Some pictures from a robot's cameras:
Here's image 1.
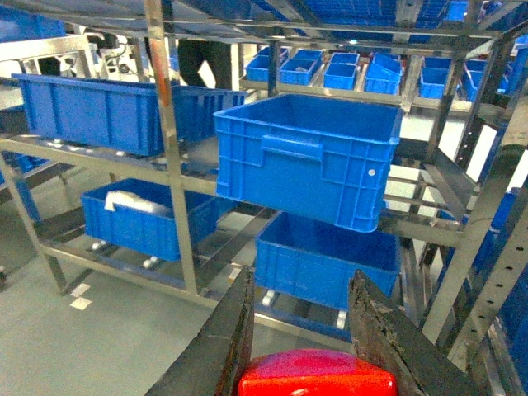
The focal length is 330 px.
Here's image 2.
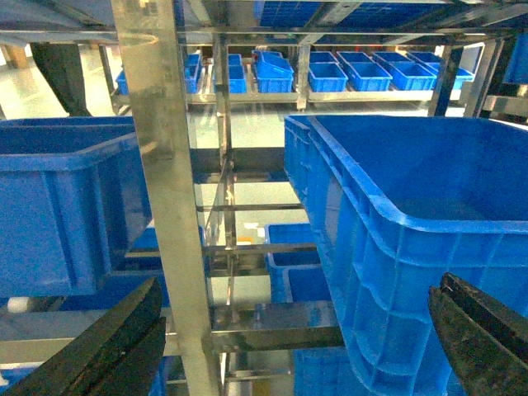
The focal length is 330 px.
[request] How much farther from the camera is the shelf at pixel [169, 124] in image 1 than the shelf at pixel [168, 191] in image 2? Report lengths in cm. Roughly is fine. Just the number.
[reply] 47
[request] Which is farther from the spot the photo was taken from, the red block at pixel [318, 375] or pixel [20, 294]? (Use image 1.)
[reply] pixel [20, 294]
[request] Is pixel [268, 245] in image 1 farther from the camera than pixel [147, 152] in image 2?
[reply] yep
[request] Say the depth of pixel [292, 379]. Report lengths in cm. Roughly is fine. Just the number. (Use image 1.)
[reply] 6
